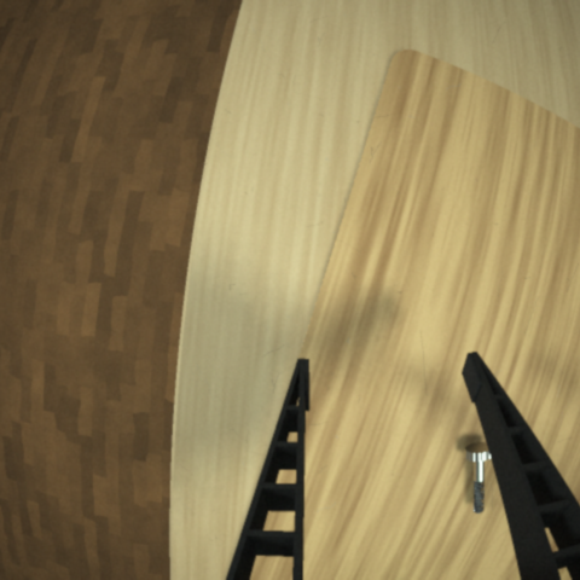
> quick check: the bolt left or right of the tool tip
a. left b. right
b
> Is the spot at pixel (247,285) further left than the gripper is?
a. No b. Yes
b
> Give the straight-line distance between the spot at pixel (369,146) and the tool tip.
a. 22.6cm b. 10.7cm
b
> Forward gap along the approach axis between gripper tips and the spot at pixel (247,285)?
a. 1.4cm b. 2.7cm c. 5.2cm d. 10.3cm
c
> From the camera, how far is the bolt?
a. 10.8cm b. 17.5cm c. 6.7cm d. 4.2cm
b
